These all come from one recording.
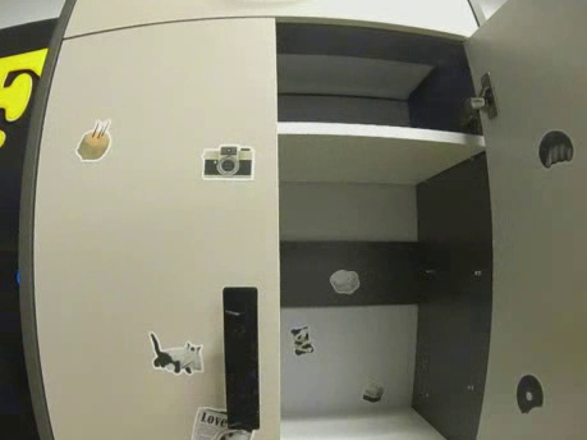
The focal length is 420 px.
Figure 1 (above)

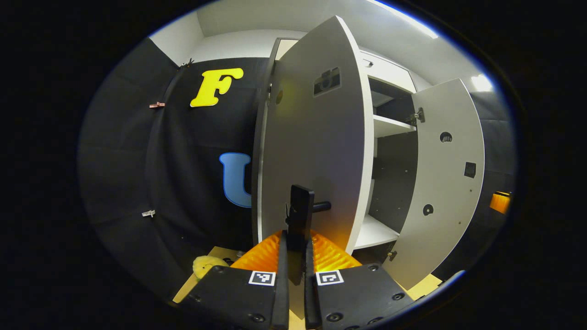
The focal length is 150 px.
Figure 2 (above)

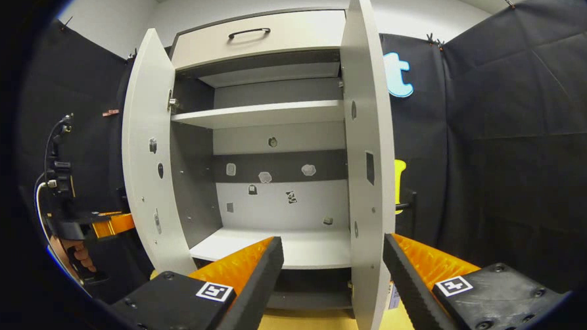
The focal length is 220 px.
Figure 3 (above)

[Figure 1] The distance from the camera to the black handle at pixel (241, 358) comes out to 33.1 cm.
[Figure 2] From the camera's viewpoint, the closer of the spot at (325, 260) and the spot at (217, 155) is the spot at (325, 260).
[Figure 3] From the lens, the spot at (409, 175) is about 88.9 cm away.
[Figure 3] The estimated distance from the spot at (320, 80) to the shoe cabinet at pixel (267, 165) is 39.9 cm.
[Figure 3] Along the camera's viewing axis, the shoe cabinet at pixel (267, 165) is 77.0 cm out.
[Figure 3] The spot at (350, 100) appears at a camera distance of 36.3 cm.
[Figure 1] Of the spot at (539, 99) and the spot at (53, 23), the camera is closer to the spot at (539, 99).
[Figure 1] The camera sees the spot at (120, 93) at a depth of 39.7 cm.
